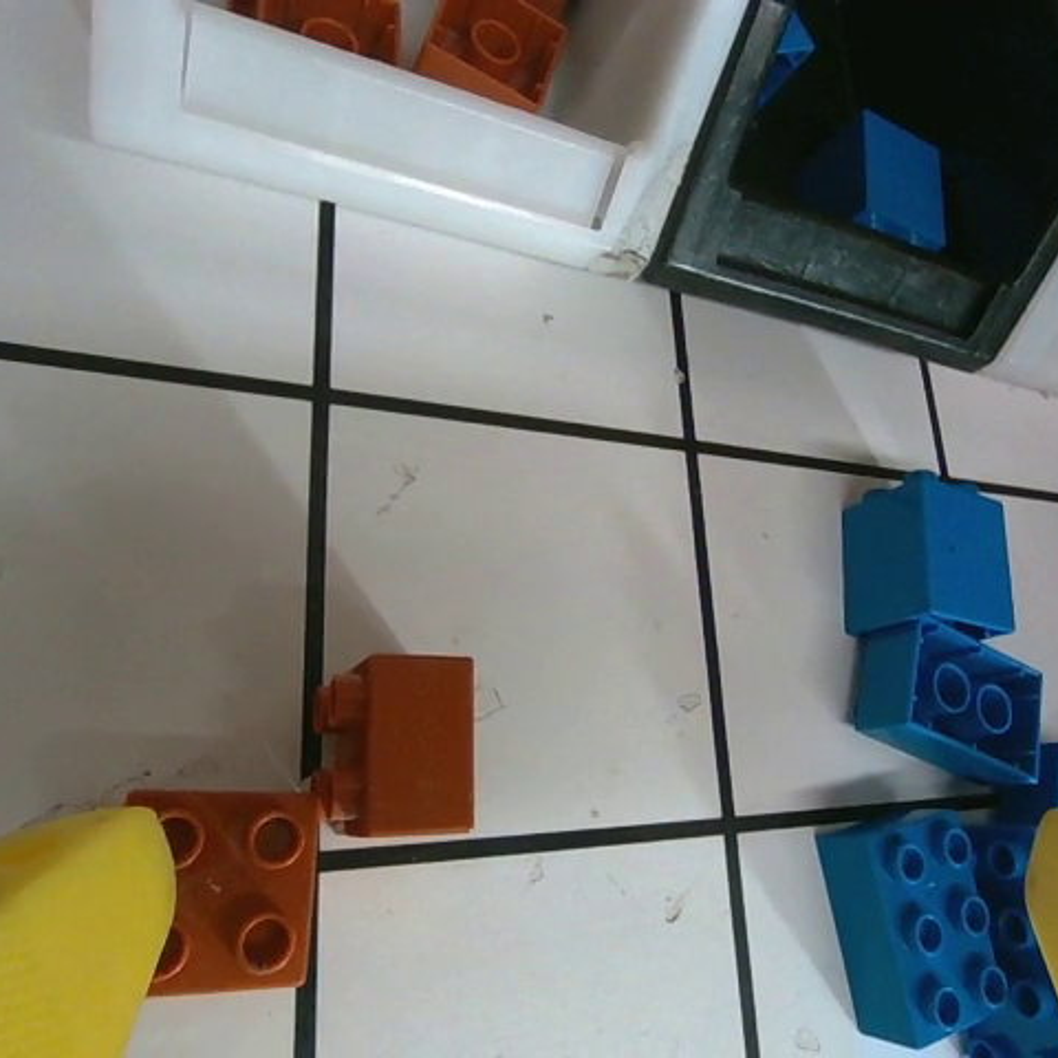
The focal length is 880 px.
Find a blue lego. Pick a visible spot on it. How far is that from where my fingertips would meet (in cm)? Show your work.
Where the fingertips would meet: at (597, 851), depth: about 9.4 cm
Blue lego: at (909, 913), depth: about 20.7 cm
Forward = object depth - fingertip depth = 20.7 - 9.4 = 11.3 cm
Right of the fingertips: about 7.6 cm
Down from the fingertips: about 5.6 cm
Straight-line distance = sqrt(forward^2 + right^2 + down^2) = sqrt(11.3^2 + 7.6^2 + 5.6^2) = 14.7 cm
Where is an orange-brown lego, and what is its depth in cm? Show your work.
Location: (243, 847)
Edge pixels: (221, 792), (221, 990)
Size in pixels = 990 - 792 = 198 px
True size: about 3.1 cm
Distance = focal length * true size / size in pixels = 880 * 3.1 / 198 = 13.8 cm
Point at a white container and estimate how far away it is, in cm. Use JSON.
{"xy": [199, 87], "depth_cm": 16.4}
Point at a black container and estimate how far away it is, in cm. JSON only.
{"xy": [992, 78], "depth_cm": 26.4}
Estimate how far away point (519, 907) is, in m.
0.185
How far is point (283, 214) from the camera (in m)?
0.206
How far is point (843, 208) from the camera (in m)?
0.262
